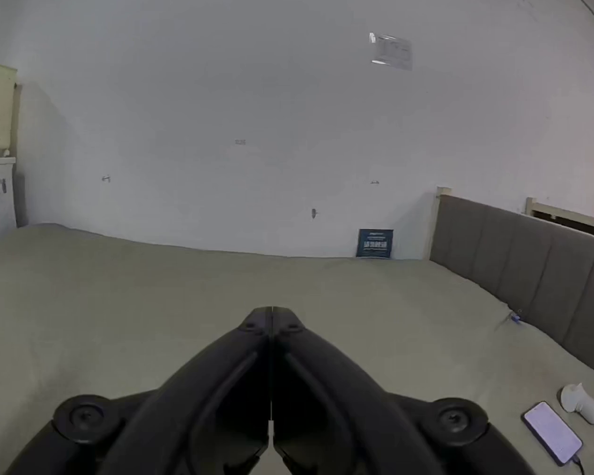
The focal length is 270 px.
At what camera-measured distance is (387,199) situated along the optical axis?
1.186m

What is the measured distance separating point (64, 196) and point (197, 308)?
3.396 feet

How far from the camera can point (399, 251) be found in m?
1.265

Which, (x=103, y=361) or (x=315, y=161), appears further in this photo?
(x=315, y=161)

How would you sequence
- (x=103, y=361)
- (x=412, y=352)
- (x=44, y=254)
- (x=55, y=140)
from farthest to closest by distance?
(x=55, y=140), (x=44, y=254), (x=412, y=352), (x=103, y=361)

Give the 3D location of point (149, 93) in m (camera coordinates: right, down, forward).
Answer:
(-0.642, -0.608, 0.924)

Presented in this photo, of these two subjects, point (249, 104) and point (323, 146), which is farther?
point (323, 146)

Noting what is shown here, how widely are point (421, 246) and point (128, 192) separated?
4.688 feet

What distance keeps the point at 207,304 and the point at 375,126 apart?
0.979 m

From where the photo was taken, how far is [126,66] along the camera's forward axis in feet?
2.841

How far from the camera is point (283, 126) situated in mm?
1042

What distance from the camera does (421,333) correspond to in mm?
621

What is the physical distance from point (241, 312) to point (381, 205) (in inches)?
31.94

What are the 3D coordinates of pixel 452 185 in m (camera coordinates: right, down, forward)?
(0.798, -0.235, 1.210)

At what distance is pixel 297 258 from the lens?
43.92 inches

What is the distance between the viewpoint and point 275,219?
45.17 inches

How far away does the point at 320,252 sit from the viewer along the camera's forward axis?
1.213 meters

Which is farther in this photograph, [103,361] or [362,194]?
[362,194]

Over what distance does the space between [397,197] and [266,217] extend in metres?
0.611

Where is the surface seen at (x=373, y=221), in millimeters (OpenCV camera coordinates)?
(354, -66, 1206)

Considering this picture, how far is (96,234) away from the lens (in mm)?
1024

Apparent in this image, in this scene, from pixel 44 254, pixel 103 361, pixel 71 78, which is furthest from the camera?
pixel 71 78

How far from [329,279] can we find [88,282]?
78.4 cm
